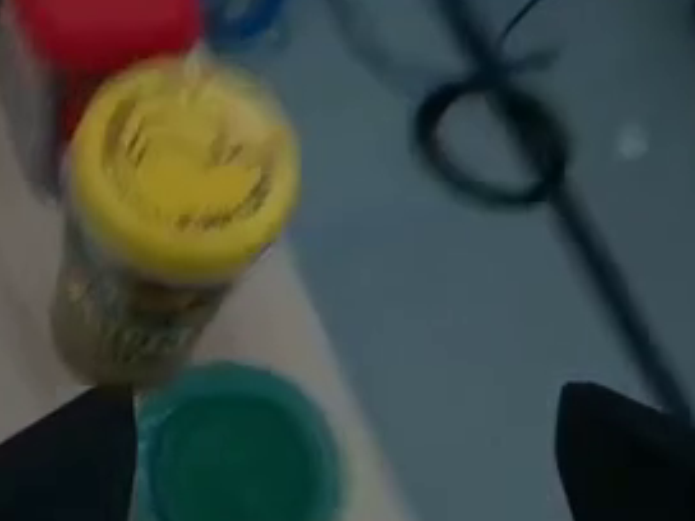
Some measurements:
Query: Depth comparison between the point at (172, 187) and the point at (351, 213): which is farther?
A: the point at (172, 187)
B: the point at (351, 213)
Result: B
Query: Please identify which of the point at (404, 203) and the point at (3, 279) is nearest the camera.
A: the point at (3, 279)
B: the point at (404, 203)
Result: A
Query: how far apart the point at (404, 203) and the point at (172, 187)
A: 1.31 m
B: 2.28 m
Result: A
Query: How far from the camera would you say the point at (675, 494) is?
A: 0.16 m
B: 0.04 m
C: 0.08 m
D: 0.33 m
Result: C
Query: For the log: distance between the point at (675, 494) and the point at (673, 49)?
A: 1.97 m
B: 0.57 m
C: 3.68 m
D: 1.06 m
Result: A
